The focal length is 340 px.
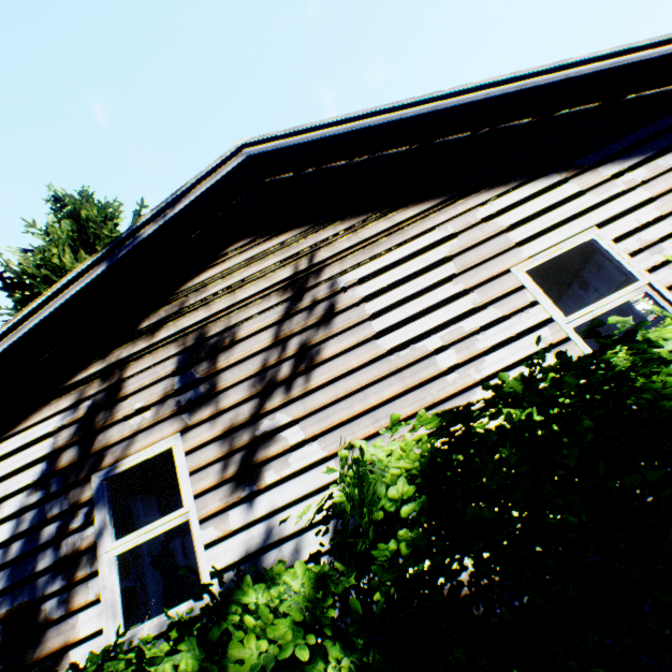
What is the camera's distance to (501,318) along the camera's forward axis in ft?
11.5

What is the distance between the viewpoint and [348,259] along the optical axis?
422 cm

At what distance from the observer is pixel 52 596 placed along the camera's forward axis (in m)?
3.26

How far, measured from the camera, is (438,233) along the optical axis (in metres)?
4.11

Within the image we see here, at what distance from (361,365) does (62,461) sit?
11.5 ft

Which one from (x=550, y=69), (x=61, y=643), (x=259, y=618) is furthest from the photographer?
(x=550, y=69)

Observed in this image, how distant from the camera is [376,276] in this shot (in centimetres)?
403

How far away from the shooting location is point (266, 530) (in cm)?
312

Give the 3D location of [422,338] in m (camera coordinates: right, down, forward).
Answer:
(0.90, 0.03, 3.60)

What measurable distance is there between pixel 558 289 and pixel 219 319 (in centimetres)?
669

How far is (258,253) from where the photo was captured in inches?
179

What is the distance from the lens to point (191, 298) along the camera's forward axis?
4.45m

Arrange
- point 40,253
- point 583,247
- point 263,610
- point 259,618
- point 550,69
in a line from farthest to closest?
point 40,253 > point 583,247 > point 550,69 > point 259,618 > point 263,610

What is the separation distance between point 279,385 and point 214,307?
4.68 feet

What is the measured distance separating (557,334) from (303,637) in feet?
10.8

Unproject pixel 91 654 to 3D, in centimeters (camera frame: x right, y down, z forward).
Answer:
(-161, 210, 226)

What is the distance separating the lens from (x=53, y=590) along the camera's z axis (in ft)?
10.7

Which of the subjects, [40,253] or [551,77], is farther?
[40,253]

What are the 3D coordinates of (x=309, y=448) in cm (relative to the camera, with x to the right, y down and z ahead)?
(-26, 110, 336)

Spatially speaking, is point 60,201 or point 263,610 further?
point 60,201

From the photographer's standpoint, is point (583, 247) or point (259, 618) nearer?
point (259, 618)

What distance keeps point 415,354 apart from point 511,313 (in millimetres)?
1063

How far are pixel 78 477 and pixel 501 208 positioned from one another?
5647mm
